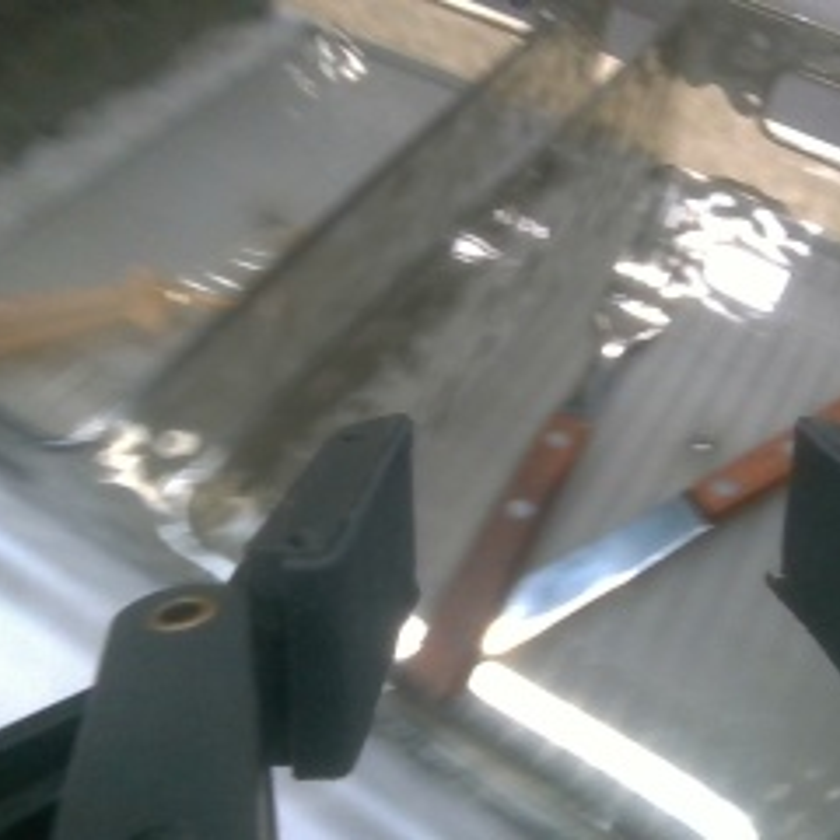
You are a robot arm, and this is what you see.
Query: How much jaw opening does the brown wooden handle at (467, 607) require in m?
Result: 0.016 m
Query: dist the utensil at (631, 316) to the brown wooden handle at (467, 607) in m?
Result: 0.127 m
Query: Need the farther of the brown wooden handle at (467, 607) and the utensil at (631, 316) from the camera.
Result: The utensil
